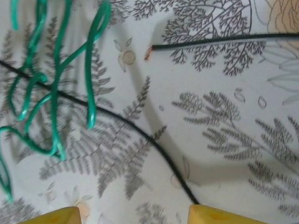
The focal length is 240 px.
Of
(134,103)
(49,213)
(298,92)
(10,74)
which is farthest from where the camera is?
(10,74)

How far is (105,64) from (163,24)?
0.126 feet

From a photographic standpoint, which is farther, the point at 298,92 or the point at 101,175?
the point at 101,175

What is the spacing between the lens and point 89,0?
14.2 cm

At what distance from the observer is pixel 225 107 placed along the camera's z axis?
0.407ft

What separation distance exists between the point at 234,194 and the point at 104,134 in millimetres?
78

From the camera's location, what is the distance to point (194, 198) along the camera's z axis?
131 millimetres

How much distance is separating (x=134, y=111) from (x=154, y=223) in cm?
6.6

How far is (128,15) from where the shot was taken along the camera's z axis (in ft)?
0.445

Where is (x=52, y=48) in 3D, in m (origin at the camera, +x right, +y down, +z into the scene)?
(-0.061, -0.040, 0.150)

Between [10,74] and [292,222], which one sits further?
[10,74]

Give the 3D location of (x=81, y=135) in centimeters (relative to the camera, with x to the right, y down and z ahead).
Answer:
(-4.2, 1.5, 14.8)

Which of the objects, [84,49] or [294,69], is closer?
[294,69]

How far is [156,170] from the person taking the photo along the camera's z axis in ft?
0.446

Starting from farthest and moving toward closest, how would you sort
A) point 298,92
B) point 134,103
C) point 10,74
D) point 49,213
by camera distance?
point 10,74
point 134,103
point 298,92
point 49,213

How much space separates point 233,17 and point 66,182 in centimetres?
13.5

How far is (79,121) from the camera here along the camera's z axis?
0.148 metres

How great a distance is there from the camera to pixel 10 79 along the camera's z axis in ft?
0.529

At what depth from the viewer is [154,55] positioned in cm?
13.3

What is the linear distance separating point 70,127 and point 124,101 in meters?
0.040

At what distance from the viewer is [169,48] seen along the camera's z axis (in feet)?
0.428

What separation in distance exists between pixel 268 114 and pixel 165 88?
2.03 inches

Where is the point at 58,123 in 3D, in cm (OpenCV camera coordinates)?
(-5.9, 0.7, 15.2)
